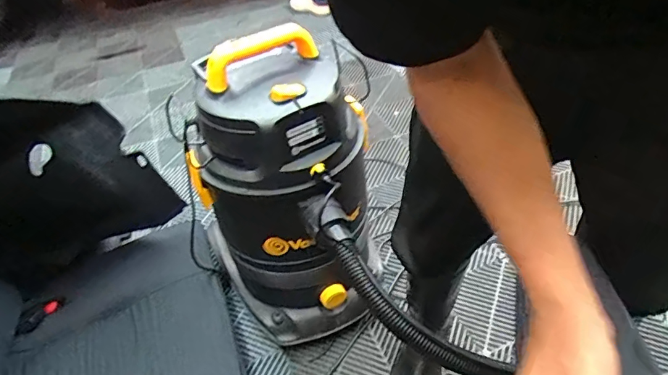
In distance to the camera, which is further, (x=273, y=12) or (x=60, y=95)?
(x=273, y=12)

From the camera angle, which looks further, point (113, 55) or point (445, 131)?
point (113, 55)

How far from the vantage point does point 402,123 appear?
1598 millimetres

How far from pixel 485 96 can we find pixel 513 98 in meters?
0.028

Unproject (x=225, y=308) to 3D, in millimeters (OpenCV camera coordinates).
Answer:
(-251, 279, 1071)

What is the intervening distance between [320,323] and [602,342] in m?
0.734

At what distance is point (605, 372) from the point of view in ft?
0.963

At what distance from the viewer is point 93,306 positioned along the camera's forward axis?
1028 mm

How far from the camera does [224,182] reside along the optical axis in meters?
0.763

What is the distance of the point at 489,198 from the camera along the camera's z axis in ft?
1.188

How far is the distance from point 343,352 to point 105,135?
0.669 metres

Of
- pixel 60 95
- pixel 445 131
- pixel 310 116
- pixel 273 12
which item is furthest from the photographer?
pixel 273 12

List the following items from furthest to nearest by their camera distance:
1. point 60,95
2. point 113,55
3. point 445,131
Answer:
point 113,55 → point 60,95 → point 445,131

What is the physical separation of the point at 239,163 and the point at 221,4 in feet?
5.997

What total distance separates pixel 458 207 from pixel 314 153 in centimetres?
24.6

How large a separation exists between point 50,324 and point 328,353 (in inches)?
23.82

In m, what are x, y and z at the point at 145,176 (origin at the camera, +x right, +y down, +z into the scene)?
(-0.408, -0.025, 1.005)

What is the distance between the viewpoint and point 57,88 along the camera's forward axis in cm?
177.7

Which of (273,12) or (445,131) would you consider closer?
(445,131)

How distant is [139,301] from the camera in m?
1.000

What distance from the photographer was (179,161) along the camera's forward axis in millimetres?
1515

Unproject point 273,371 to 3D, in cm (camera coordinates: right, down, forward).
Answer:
(-13.1, 39.7, 100.1)

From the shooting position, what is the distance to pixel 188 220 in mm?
1122
